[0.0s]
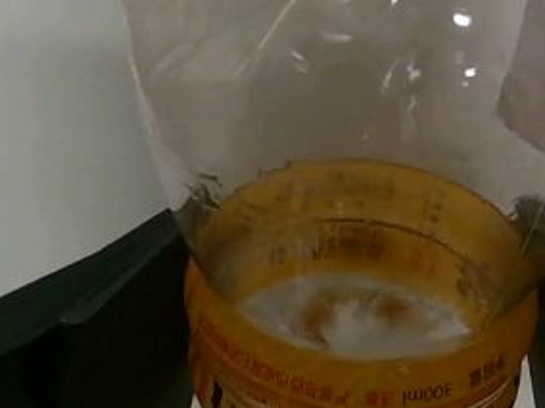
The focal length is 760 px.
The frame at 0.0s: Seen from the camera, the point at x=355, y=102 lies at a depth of 16 cm.
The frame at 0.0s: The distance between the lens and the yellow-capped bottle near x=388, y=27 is 15 cm.
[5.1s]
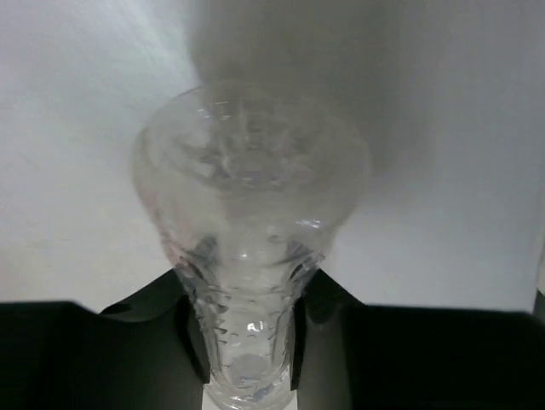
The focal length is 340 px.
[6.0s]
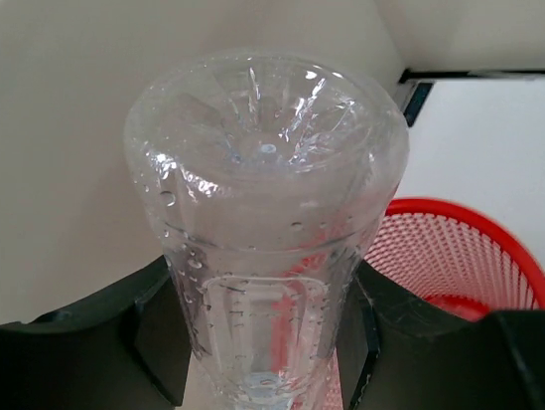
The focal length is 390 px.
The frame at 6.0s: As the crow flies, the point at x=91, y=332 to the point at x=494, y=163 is 64 cm.
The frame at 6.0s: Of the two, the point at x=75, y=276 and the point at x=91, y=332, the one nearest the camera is the point at x=91, y=332.
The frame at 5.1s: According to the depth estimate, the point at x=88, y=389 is 5 cm from the camera.
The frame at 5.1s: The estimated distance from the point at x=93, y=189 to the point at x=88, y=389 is 12 cm.
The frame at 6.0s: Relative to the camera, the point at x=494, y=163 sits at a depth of 58 cm.
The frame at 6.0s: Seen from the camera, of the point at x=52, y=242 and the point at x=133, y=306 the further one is the point at x=52, y=242.
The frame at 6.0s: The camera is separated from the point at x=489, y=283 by 38 cm.
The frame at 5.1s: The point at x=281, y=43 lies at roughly 11 cm from the camera.
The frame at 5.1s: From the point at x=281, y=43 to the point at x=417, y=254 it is 14 cm.
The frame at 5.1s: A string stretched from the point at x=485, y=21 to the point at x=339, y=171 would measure 7 cm.
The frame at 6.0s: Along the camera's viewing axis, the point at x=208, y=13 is 45 cm out.
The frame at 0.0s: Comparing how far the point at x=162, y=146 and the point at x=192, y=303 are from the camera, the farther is the point at x=162, y=146.
